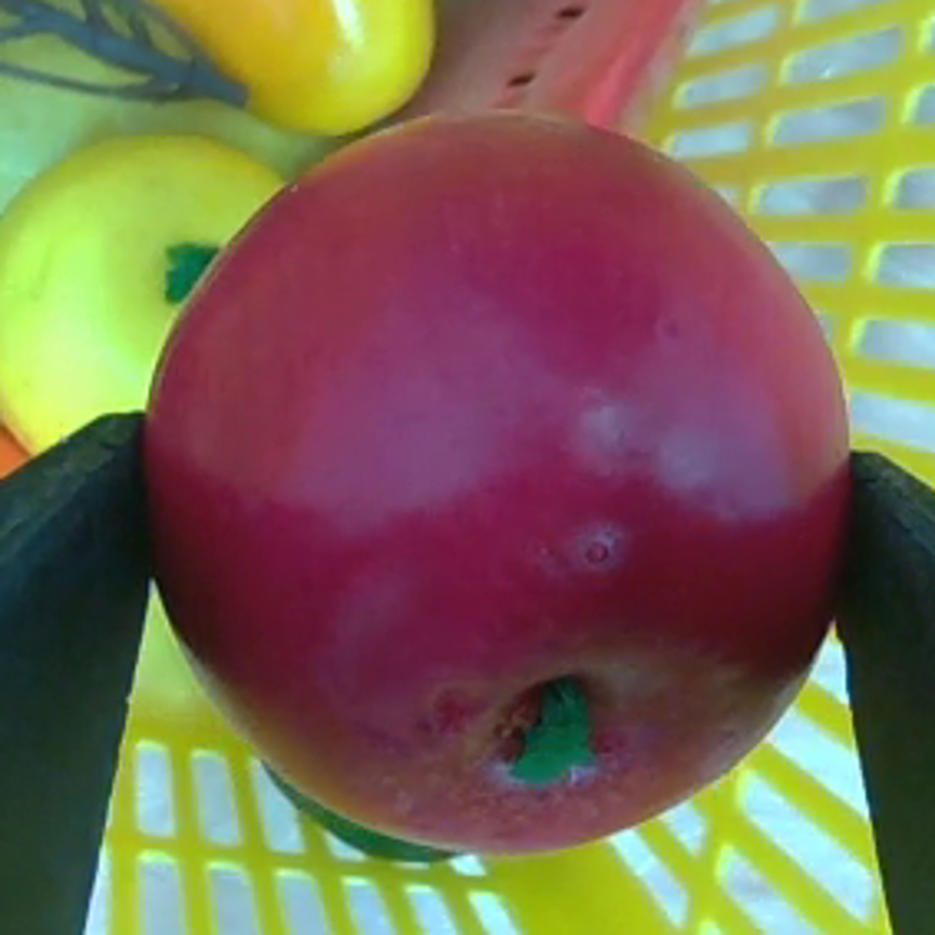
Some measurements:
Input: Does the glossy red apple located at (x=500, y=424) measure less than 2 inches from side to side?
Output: No
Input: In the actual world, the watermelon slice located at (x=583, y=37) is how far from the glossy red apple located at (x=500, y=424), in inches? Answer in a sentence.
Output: The distance is about 7.2 inches.
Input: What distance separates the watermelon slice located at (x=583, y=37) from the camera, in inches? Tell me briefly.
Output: Roughly 11.1 inches.
